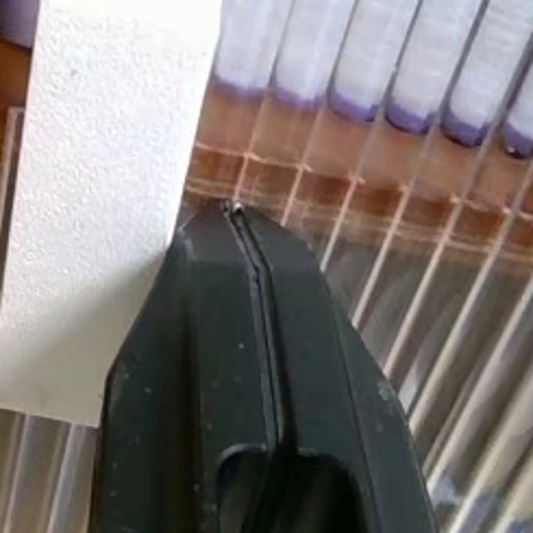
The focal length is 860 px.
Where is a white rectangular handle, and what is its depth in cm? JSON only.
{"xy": [105, 179], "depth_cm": 9.4}
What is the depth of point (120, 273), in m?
0.10
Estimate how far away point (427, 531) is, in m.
0.07
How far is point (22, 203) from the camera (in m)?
0.10
